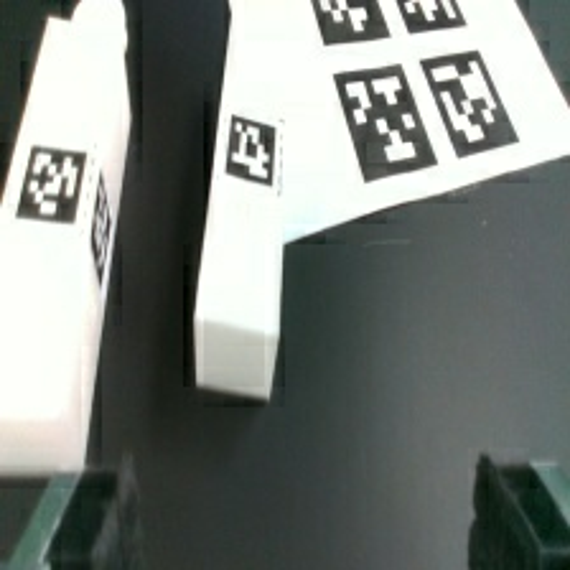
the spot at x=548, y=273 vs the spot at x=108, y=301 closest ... The spot at x=108, y=301
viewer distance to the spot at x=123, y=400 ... 159 millimetres
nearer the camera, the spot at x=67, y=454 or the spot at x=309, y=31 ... The spot at x=67, y=454
